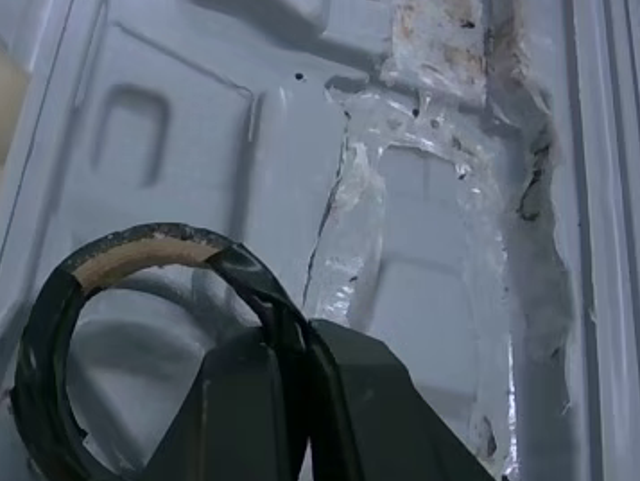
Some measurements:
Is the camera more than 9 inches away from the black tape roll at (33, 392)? no
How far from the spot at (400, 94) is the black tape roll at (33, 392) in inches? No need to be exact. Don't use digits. four inches
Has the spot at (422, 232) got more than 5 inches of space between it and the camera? yes
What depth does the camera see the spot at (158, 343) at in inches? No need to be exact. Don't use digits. five inches
